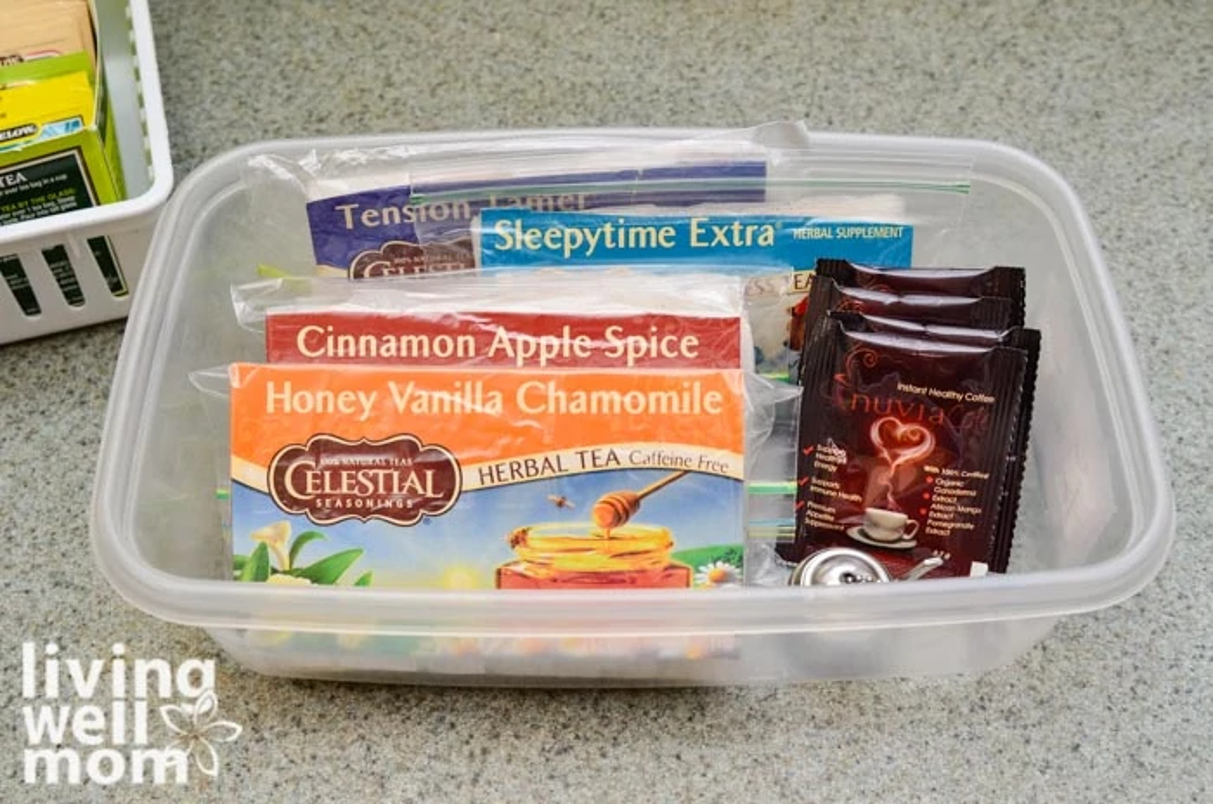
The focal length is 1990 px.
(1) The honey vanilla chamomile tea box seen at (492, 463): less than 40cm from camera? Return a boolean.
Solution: false
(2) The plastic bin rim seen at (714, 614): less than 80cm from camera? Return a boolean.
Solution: true
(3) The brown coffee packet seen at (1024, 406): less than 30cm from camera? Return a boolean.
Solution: false
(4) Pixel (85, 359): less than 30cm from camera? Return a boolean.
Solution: false
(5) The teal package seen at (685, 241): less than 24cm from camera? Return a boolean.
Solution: false
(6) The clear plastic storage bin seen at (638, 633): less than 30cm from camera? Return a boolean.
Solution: false
